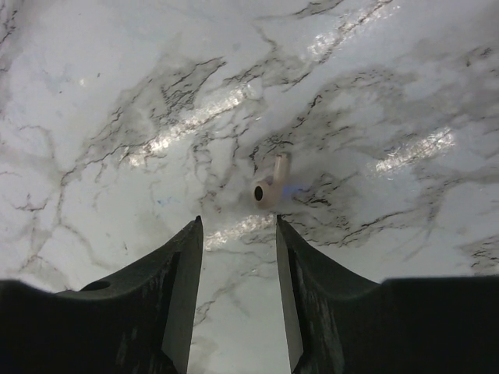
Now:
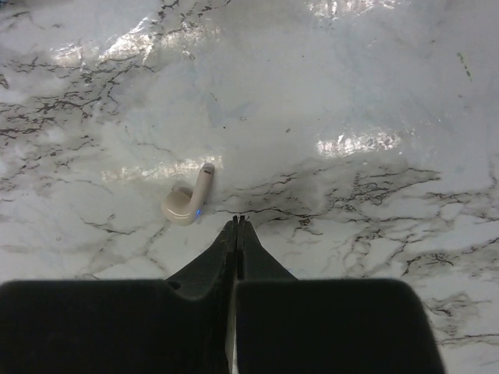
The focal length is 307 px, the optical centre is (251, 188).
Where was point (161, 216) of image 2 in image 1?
[55, 183]
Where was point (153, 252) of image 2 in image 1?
[64, 218]
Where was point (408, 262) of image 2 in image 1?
[250, 156]
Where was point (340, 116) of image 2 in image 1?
[124, 46]
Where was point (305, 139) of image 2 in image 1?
[112, 77]
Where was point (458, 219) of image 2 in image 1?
[265, 94]
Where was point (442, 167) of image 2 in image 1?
[221, 51]
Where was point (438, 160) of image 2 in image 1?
[214, 46]
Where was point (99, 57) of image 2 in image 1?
out of view
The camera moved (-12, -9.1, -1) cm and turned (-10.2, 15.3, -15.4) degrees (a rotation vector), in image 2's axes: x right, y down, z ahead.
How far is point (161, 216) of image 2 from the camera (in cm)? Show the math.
Same point in image 1: (55, 183)
Lens distortion: small
Without the rotation = (55, 183) rotated by (10.2, -15.3, 15.4) degrees = (-79, 38)
Parallax in x = -79 - 161 = -240 px
Pixels from centre = -79 - 251 = -330 px
Depth = (focal length · move right - pixels from centre · move ahead) / parallax = (307 · (-12) - (-330) · (-1)) / (-240) = (-3684 - 330) / (-240) = -4014 / (-240) = 16.7 cm
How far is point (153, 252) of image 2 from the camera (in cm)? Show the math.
Same point in image 1: (64, 218)
Lens distortion: small
Without the rotation = (64, 218) rotated by (10.2, -15.3, 15.4) degrees = (-71, 87)
Parallax in x = -71 - 153 = -224 px
Pixels from centre = -71 - 251 = -322 px
Depth = (focal length · move right - pixels from centre · move ahead) / parallax = (307 · (-12) - (-322) · (-1)) / (-224) = (-3684 - 322) / (-224) = -4006 / (-224) = 17.9 cm
